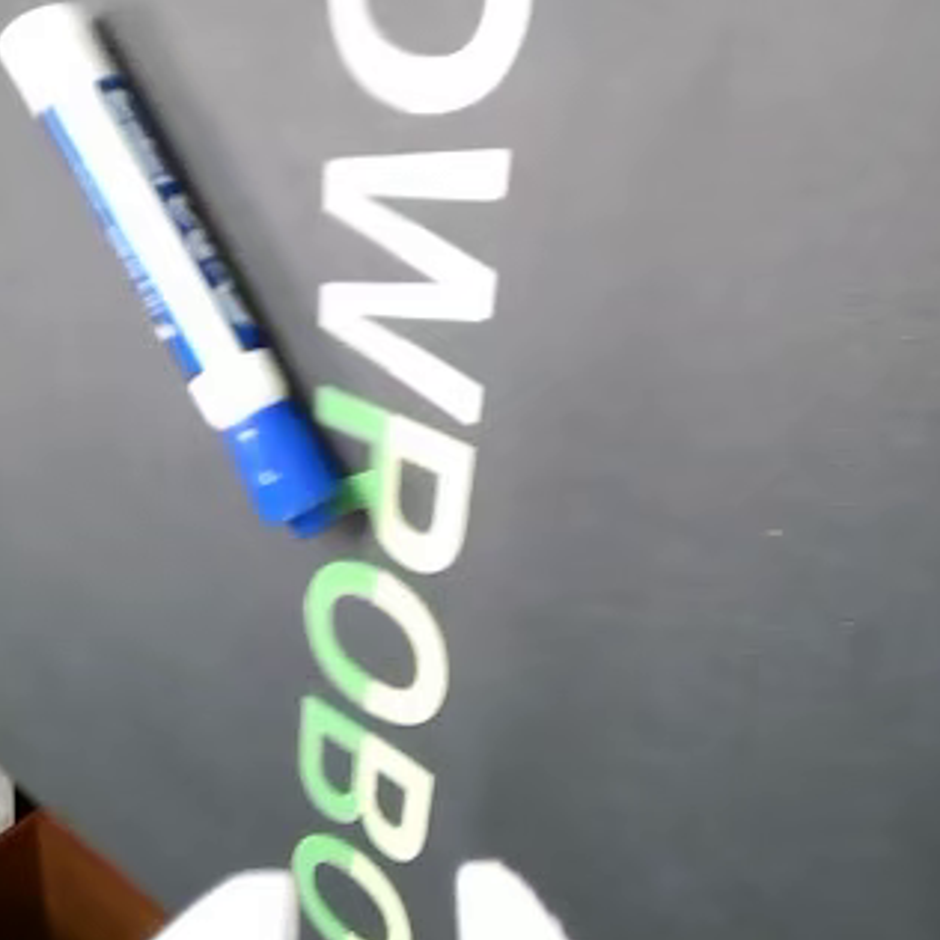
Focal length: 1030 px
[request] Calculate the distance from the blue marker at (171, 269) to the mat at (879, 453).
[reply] 13.4 cm
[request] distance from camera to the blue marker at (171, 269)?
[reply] 20.8 cm
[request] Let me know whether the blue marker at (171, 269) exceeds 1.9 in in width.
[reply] no
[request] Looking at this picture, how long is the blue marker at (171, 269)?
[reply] 11.9 cm
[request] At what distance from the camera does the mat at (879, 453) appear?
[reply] 14.8 cm
